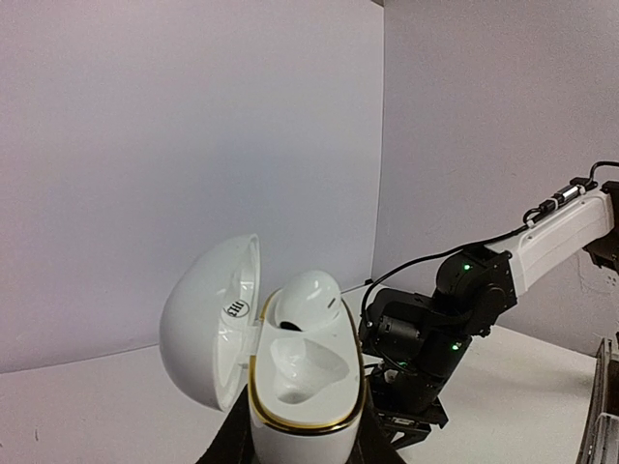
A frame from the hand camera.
**Question:** Estimate how far the point at x=433, y=192 lies from the point at x=264, y=370 in the physical scene. Report lengths in inches. Round it. Tell me briefly.
**Answer:** Somewhere around 36 in.

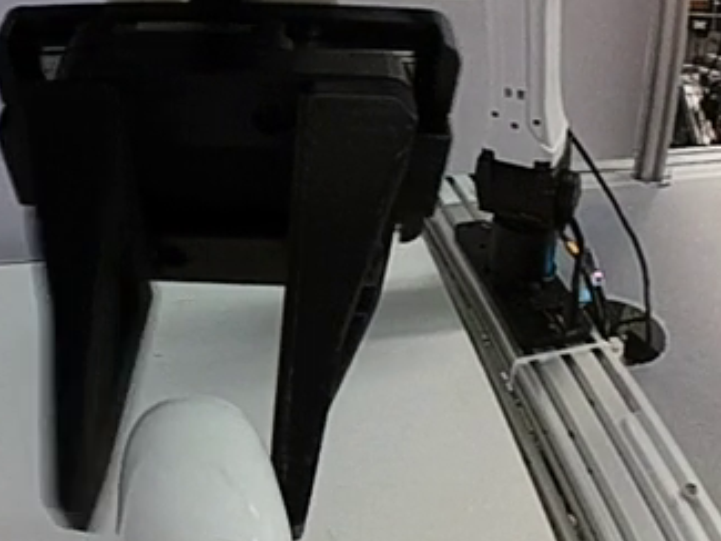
**Question:** Estimate how far the point at x=435, y=105 lies from the point at x=593, y=98 in the physical scene. Report lengths in inches. Round it. Tell me briefly.
**Answer:** Somewhere around 29 in.

